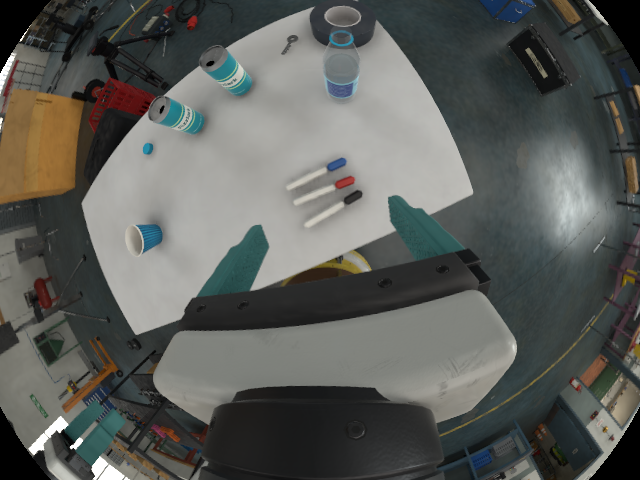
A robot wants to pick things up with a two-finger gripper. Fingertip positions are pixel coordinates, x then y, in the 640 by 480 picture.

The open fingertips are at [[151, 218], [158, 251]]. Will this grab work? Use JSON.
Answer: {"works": false, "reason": "slips"}

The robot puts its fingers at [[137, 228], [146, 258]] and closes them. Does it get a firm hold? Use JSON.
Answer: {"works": false, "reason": "misses"}

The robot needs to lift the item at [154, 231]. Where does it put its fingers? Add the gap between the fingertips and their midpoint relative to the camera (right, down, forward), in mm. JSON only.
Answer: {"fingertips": [[145, 220], [152, 252]], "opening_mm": 84, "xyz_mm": [-433, -8, 430]}

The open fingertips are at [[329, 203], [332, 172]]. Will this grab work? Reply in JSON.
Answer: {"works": false, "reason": "blocked"}

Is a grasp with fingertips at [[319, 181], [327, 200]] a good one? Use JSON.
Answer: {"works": true}

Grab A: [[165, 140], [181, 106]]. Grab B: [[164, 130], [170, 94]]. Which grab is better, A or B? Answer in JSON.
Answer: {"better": "B", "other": "slips"}

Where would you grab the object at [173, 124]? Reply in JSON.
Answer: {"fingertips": [[159, 129], [175, 95]]}

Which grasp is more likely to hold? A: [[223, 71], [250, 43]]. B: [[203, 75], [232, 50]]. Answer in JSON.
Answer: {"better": "B", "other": "finger_hits_object"}

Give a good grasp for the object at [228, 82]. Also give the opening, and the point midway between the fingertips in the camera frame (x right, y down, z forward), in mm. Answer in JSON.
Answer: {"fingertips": [[204, 78], [234, 50]], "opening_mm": 78, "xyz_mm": [-190, -332, 284]}

